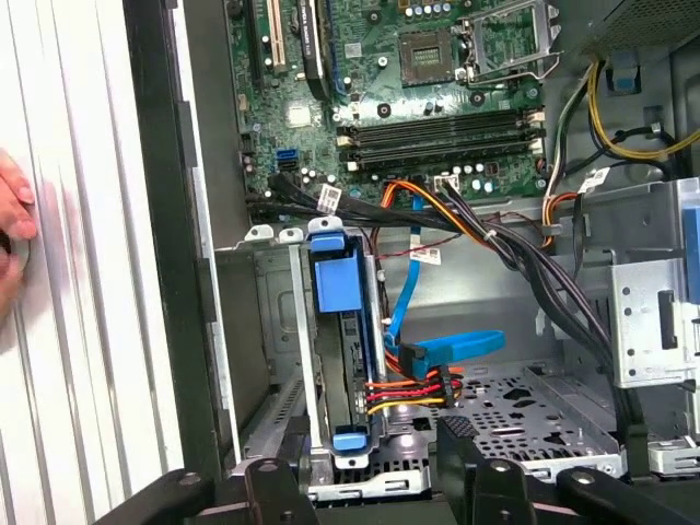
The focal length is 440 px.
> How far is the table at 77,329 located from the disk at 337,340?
30.0 centimeters.
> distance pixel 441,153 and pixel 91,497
44.3 centimeters.
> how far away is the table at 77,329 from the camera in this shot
39.9 centimeters.
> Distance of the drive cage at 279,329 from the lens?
38.0 centimeters.
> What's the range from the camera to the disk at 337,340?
22.7 centimeters.
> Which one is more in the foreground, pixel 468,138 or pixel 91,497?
Pixel 468,138.
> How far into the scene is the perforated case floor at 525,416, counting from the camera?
28.7 centimeters.
